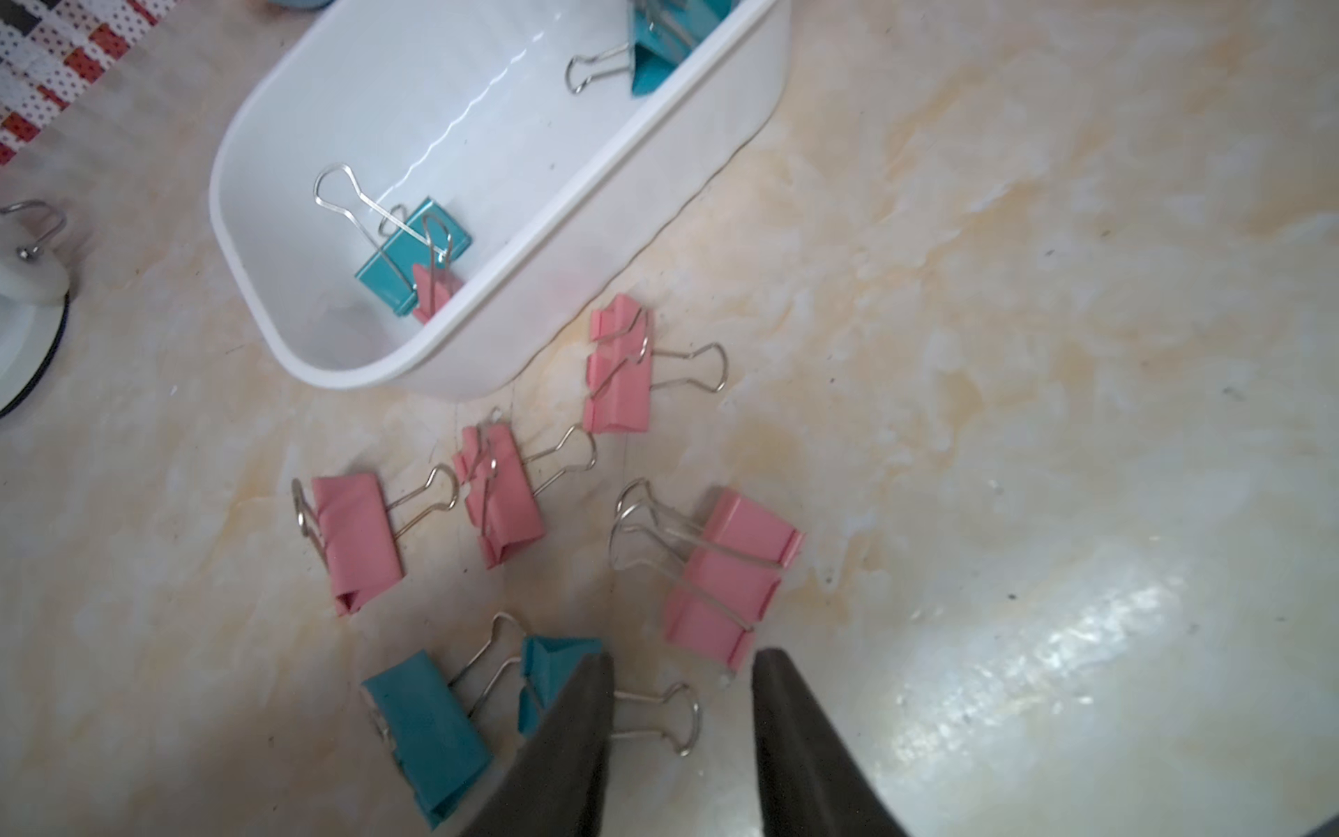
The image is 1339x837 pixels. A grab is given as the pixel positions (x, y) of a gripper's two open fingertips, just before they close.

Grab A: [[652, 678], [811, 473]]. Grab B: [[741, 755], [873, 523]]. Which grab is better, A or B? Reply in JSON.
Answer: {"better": "A", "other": "misses"}

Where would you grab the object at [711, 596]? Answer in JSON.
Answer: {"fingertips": [[681, 664], [778, 489]]}

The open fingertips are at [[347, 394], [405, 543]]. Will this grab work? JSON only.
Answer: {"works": false, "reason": "slips"}

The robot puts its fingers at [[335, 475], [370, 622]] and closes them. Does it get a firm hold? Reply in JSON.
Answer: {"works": true}

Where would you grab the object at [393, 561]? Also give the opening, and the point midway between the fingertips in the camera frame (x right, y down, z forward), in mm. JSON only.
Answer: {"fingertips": [[337, 460], [388, 628]], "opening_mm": 80, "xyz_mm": [-142, 53, 212]}

